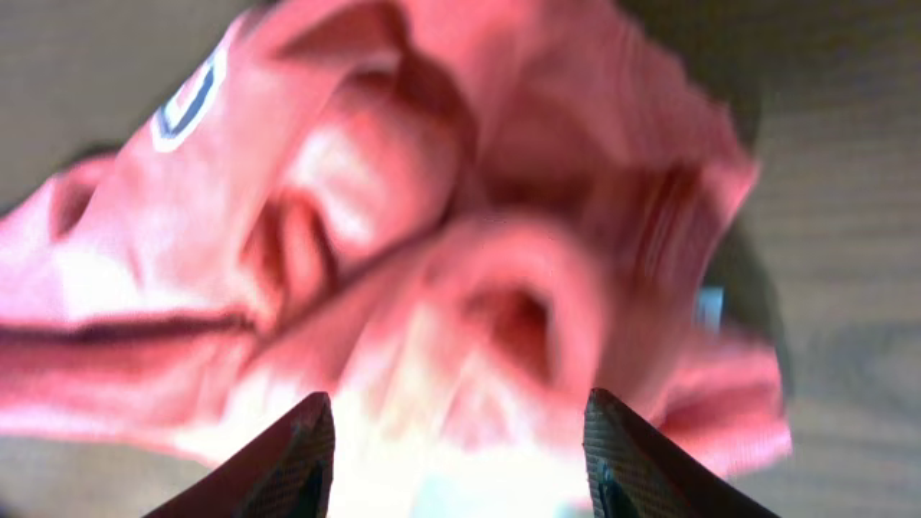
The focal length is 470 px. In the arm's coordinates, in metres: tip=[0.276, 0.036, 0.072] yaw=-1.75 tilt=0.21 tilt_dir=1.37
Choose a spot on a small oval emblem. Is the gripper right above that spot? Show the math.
Small oval emblem: pixel (187, 104)
Where the gripper would land: (503, 267)
Error right in the image: about -0.113 m
Error up in the image: about 0.052 m
Image right, in the arm's axes = (cos(yaw), sin(yaw)) = (cos(-1.75), sin(-1.75)) = (-0.178, -0.984)
Image up, in the arm's axes = (-sin(yaw), cos(yaw)) = (0.984, -0.178)
Move = error right * image right + error up * image up = -0.113 * (-0.178, -0.984) + 0.052 * (0.984, -0.178) = (0.071, 0.102) m
Target = tip + move = (0.276, 0.036) + (0.071, 0.102) = (0.347, 0.138) m
Distance to move = sqrt(0.071^2 + 0.102^2) = 0.124 m
Lined up (within 0.02 m)? 0.124 >= 0.02, so no
